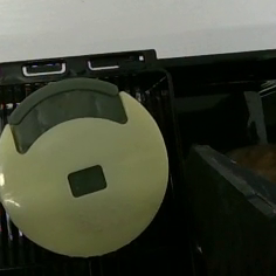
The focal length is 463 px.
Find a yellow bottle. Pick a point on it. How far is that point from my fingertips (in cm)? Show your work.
Where the fingertips would meet: pixel (70, 154), depth ≈ 14.9 cm
Yellow bottle: pixel (81, 183), depth ≈ 12.0 cm
Ahead = object depth − fingertip depth = 12.0 − 14.9 = -2.9 cm
Right of the fingertips ≈ 0.3 cm
Down from the fingertips ≈ 0.4 cm
Total distance = √(ahead² + right² + down²) = √((-2.9)² + 0.3² + 0.4²) = 2.9 cm
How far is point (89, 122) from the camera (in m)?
0.123
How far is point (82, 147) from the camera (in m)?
0.122
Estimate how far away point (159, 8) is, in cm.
25.1
